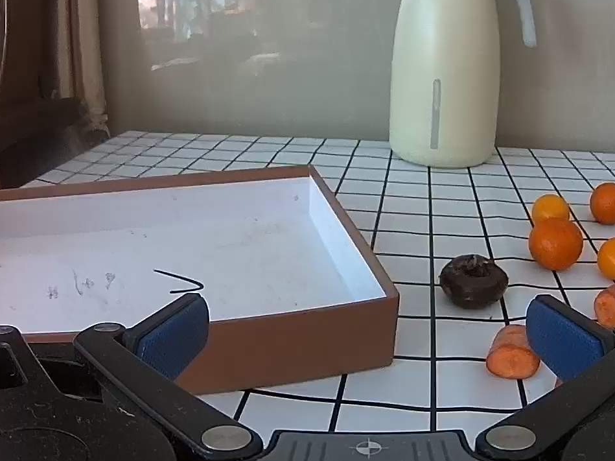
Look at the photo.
The depth of the brown-sided box is 372 millimetres.
The estimated width of the dark wrinkled fruit is 36 millimetres.
